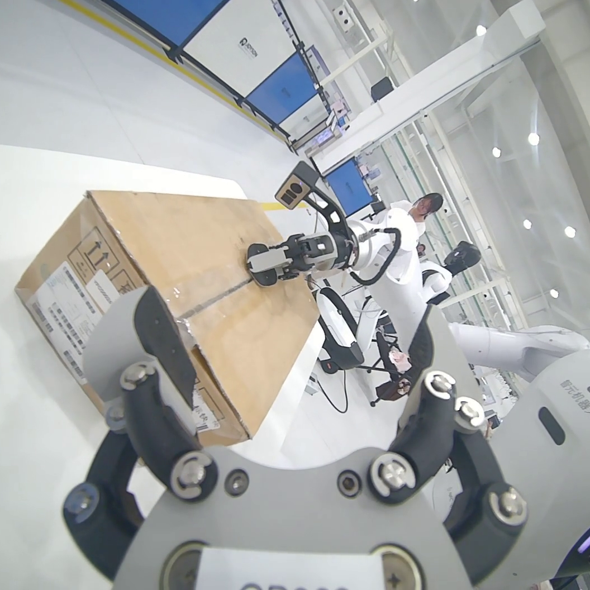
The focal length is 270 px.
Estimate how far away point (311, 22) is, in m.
4.62
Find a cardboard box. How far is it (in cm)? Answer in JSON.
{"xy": [119, 242], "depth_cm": 19.8}
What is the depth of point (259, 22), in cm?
264.9
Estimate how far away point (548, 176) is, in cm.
492.2
